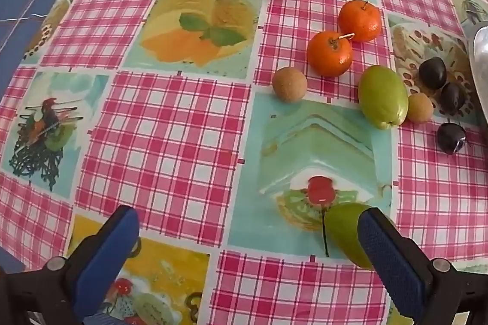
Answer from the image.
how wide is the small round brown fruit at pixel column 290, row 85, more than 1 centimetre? Yep.
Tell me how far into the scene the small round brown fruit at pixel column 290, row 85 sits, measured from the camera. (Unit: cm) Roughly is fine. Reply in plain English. Estimated at 18 centimetres.
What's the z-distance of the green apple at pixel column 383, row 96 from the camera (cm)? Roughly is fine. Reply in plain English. Roughly 17 centimetres.
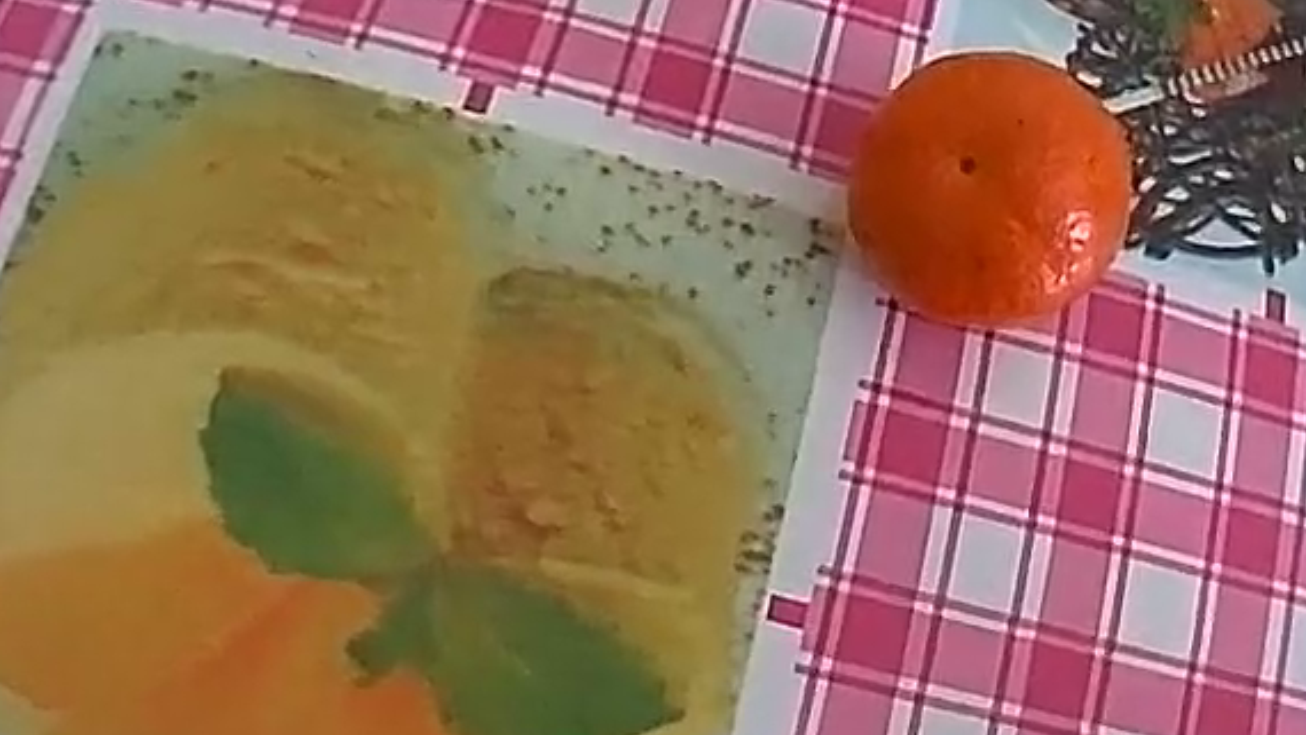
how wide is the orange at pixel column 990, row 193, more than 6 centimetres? Nope.
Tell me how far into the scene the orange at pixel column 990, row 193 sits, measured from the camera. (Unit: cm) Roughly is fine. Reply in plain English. Estimated at 17 centimetres.
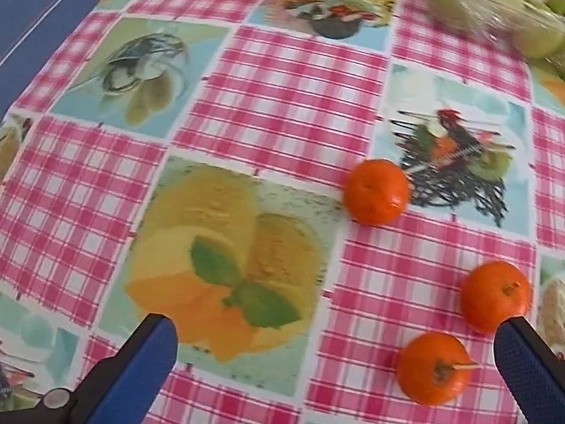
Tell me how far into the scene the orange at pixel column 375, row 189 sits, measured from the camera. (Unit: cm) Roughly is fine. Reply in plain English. Estimated at 20 centimetres.
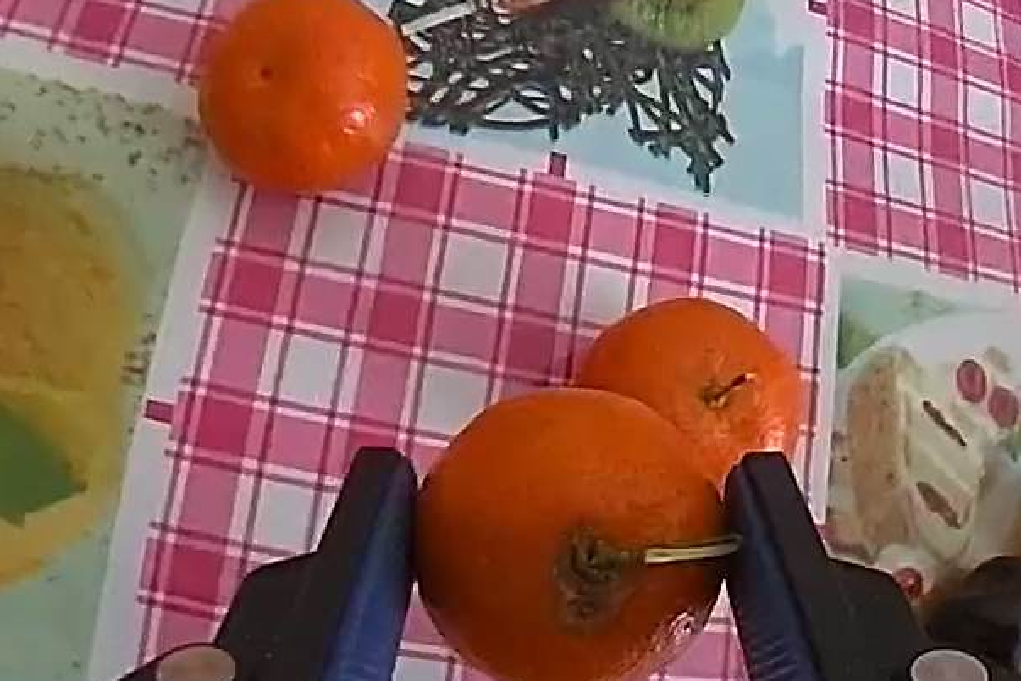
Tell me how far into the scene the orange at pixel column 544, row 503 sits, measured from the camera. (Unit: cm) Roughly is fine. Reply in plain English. Estimated at 11 centimetres.
